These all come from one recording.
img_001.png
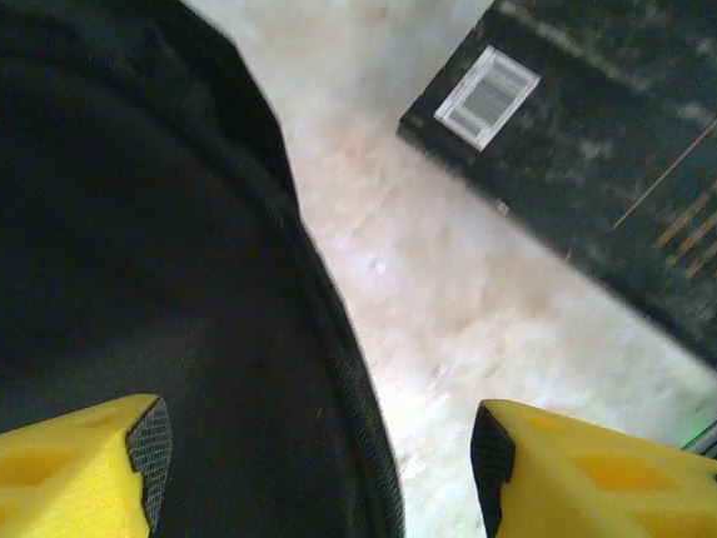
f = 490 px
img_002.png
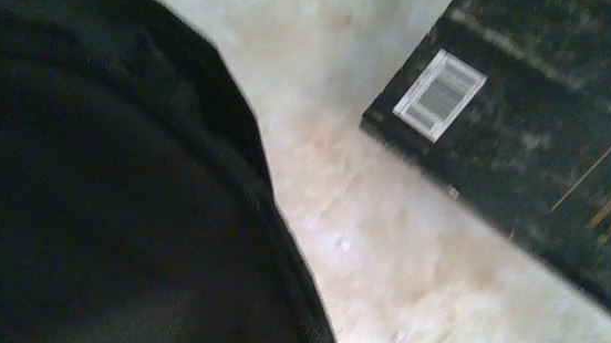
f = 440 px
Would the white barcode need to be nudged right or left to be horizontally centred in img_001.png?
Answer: left
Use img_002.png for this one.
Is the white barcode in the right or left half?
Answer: right
